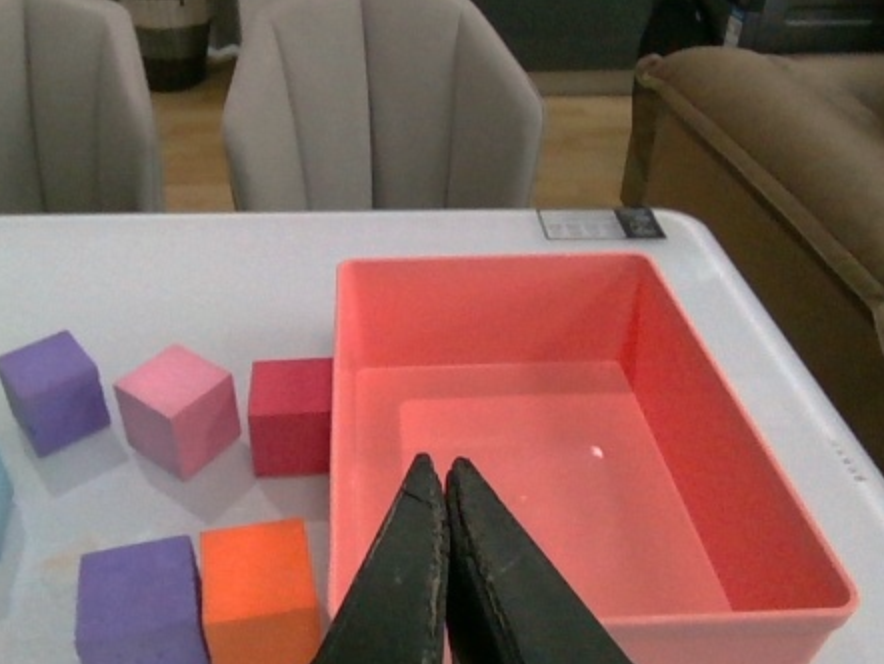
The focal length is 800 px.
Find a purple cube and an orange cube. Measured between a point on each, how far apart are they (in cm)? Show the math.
Purple cube: at (139, 637), depth ~ 40.2 cm
Orange cube: at (263, 627), depth ~ 41.4 cm
Difference across the image ~ 6.1 cm
Depth difference = 41.4 - 40.2 = 1.2 cm
Distance = sqrt(difference across the image**2 + depth difference**2) = sqrt(6.1**2 + 1.2**2) = 6.2 cm
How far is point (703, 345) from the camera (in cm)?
52.4
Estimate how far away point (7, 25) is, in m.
1.113
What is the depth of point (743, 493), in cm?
46.5
